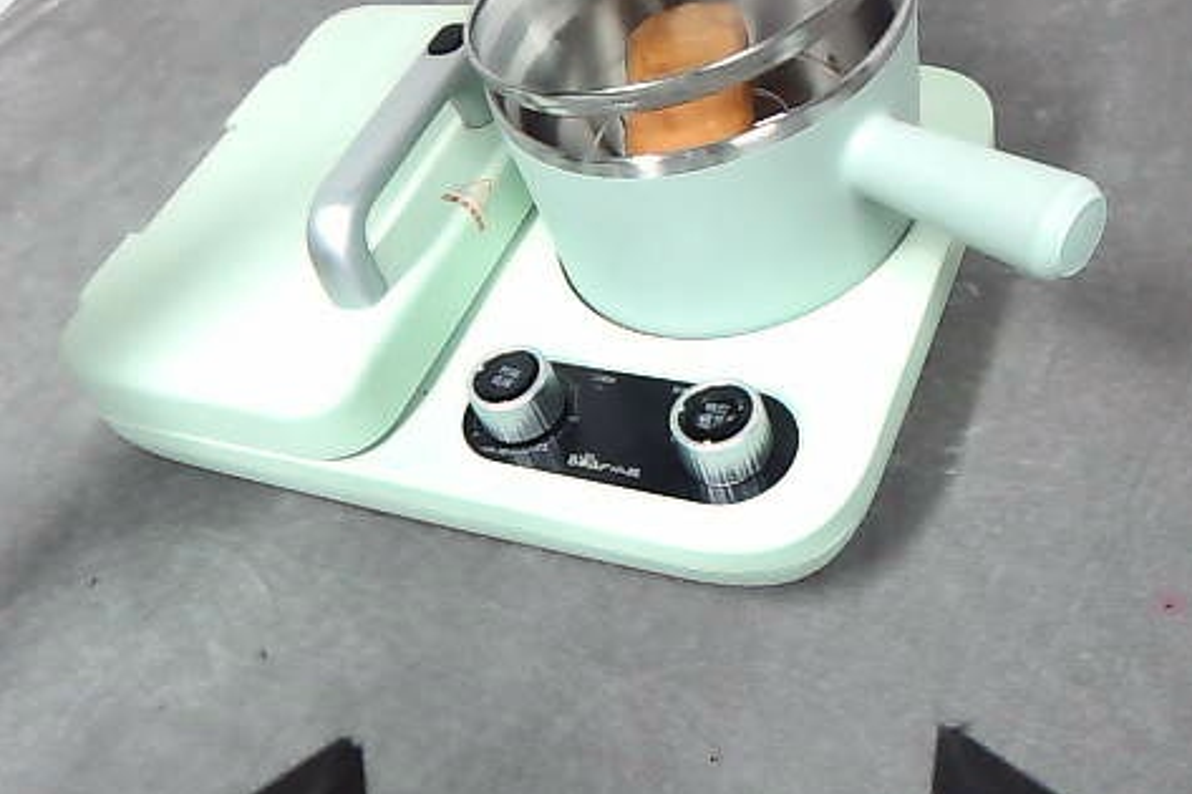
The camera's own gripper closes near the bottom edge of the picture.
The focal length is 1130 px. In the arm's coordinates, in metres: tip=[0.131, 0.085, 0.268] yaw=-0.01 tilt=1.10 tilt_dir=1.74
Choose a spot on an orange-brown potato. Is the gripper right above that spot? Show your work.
Orange-brown potato: at (689, 127)
Going straight down, the gripper lands: below the picture
Error right in the picture ≈ -0.017 m
Error up in the picture ≈ 0.274 m
Picture right, in the arm's axes = (cos(yaw), sin(yaw)) = (cos(-0.01), sin(-0.01)) = (1.000, -0.010)
Picture up, in the arm's axes = (-sin(yaw), cos(yaw)) = (0.010, 1.000)
Move = error right * picture right + error up * picture up = -0.017 * (1.000, -0.010) + 0.274 * (0.010, 1.000) = (-0.014, 0.274) m
Target = tip + move = (0.131, 0.085) + (-0.014, 0.274) = (0.117, 0.359) m
Distance to move = sqrt((-0.014)^2 + 0.274^2) = 0.274 m
Lined up (within 0.02 m)? 0.274 >= 0.02, so no
